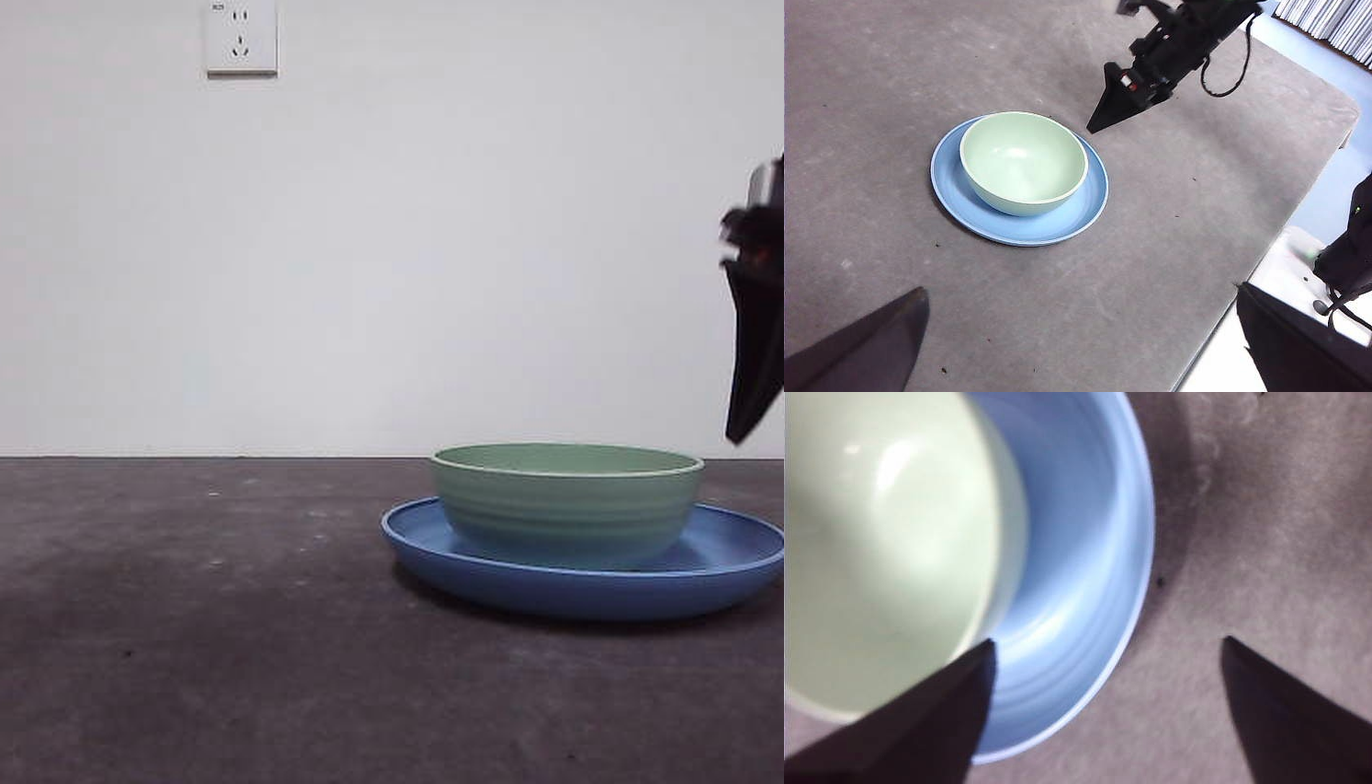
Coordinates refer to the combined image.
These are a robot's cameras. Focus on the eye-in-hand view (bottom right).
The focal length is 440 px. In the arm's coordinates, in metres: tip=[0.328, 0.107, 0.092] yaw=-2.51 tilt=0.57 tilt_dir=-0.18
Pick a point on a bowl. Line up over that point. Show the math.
Bowl: at (882, 508)
Where the gripper would land: (1174, 622)
Offset right in the picture ~ -0.144 m
Offset up in the picture ~ 0.050 m
Picture right, in the arm's axes = (cos(yaw), sin(yaw)) = (cos(-2.51), sin(-2.51)) = (-0.807, -0.590)
Picture up, in the arm's axes = (-sin(yaw), cos(yaw)) = (0.590, -0.807)
Move = offset right * picture right + offset up * picture up = -0.144 * (-0.807, -0.590) + 0.050 * (0.590, -0.807) = (0.146, 0.045) m
Goal = tip + move = (0.328, 0.107) + (0.146, 0.045) = (0.474, 0.152) m
Distance to move = sqrt(0.146**2 + 0.045**2) = 0.153 m
Lined up before moving (within 0.02 m)? 0.153 >= 0.02, so no
